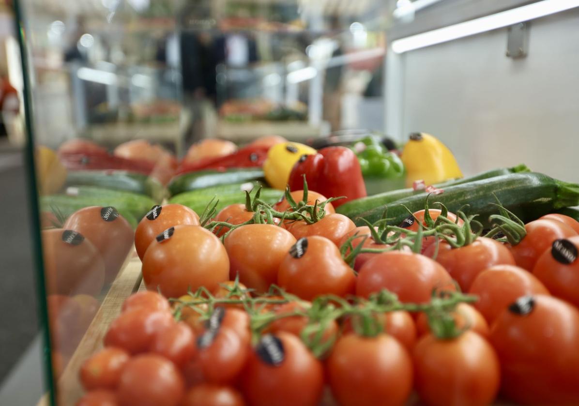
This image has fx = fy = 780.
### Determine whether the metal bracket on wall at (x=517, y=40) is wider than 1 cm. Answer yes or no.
Yes.

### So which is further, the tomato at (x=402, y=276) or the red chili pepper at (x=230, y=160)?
red chili pepper

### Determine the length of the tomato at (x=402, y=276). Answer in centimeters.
7.0

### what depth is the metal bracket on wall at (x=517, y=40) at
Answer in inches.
37.5

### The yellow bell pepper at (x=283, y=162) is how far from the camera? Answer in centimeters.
107.7

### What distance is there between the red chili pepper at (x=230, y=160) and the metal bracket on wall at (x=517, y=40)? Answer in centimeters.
47.6

